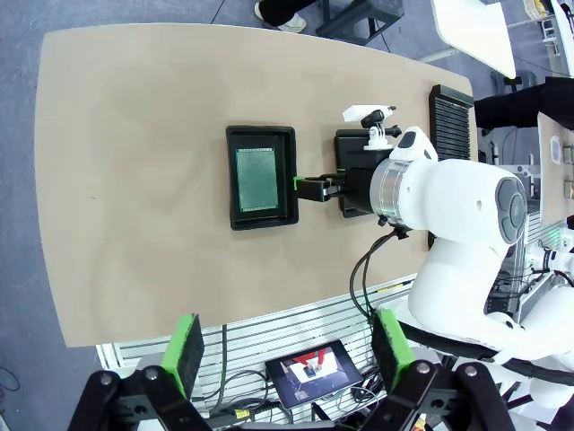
(1) I'd like the distance from the camera to pixel x=230, y=21.
Solution: Roughly 137.7 cm.
(2) Is the gap between the camera and pixel x=213, y=144 smaller than 100 cm?
Solution: yep
(3) What's the distance to pixel x=317, y=89 from the camera position?
Solution: It's about 65.9 cm away.
(4) For this image, is pixel x=56, y=296 less than 20 cm away from the camera?
Solution: nope
